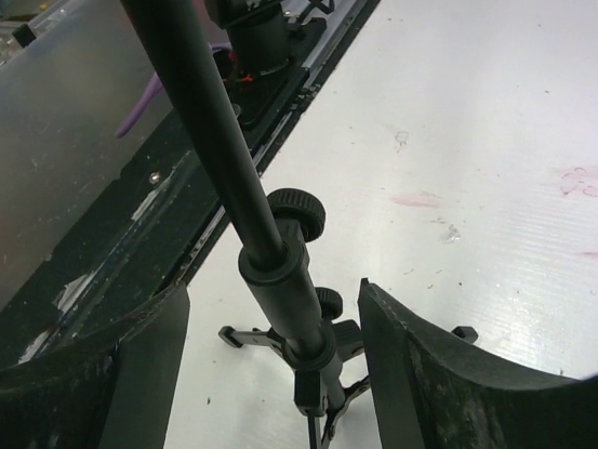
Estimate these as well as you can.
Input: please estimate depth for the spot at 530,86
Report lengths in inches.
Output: 15.1
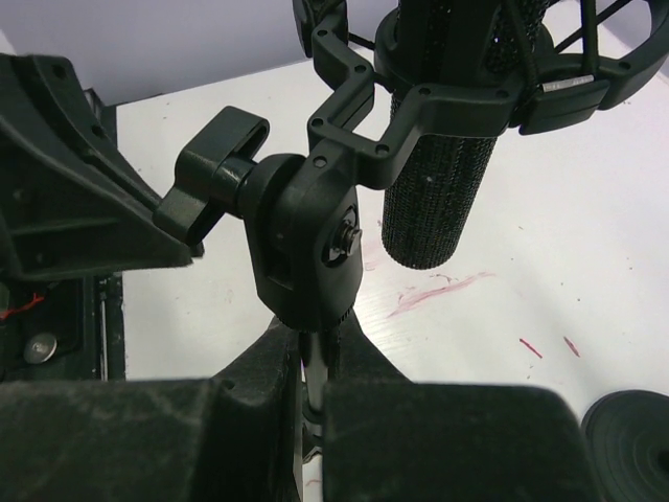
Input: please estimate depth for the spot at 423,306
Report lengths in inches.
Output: 15.5
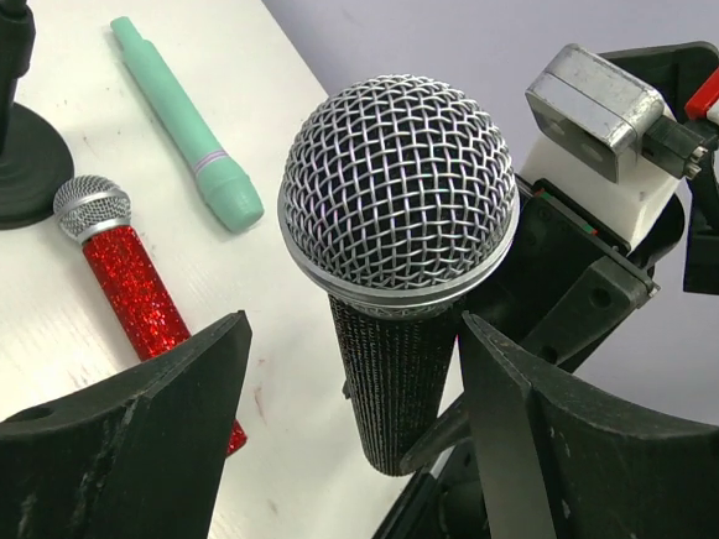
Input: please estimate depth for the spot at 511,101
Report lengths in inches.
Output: 22.4
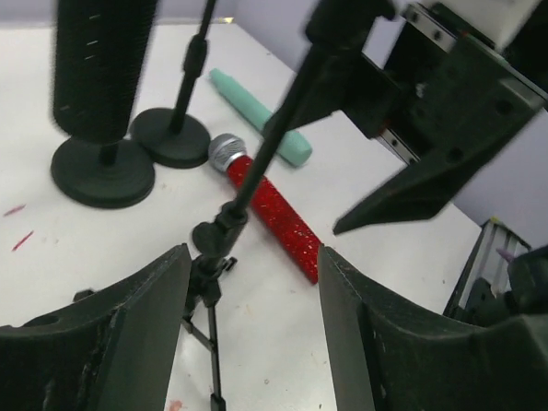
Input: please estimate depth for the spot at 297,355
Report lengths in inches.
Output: 14.2
